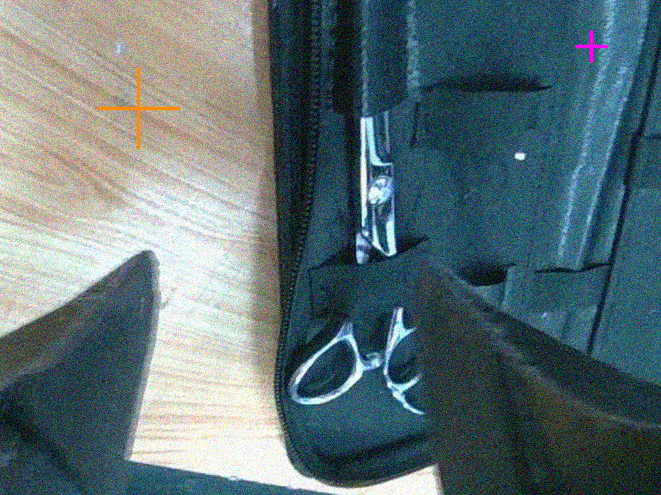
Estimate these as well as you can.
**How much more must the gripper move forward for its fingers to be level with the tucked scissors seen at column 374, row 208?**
3.0 centimeters.

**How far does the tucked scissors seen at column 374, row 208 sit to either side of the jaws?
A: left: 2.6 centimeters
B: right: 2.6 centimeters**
B

